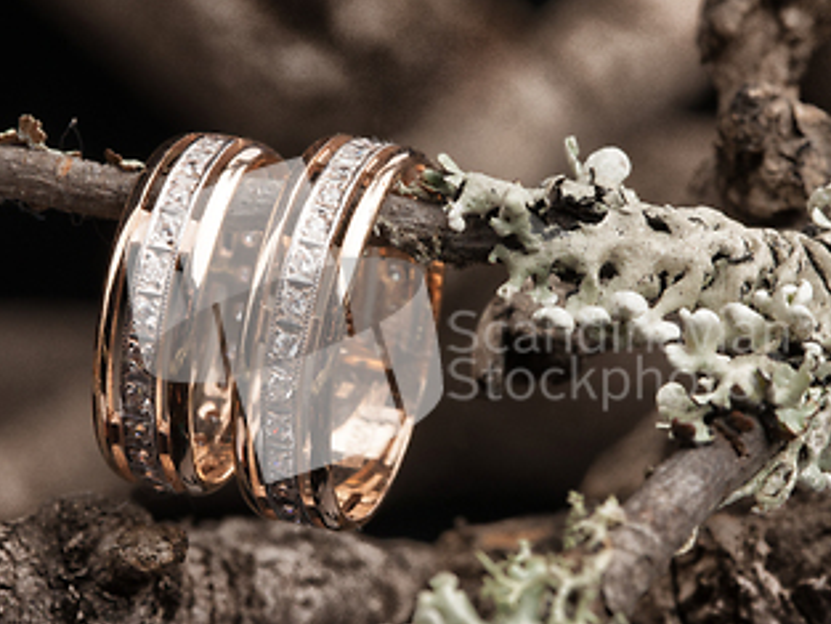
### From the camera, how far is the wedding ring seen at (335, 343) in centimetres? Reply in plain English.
7.2 cm or so.

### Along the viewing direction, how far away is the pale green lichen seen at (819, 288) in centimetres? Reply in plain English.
7.5 cm from the camera.

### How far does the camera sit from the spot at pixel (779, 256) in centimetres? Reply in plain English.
Roughly 7.5 cm.

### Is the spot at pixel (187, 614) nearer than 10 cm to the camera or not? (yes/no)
yes

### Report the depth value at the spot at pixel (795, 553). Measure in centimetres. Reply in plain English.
8.2 cm or so.

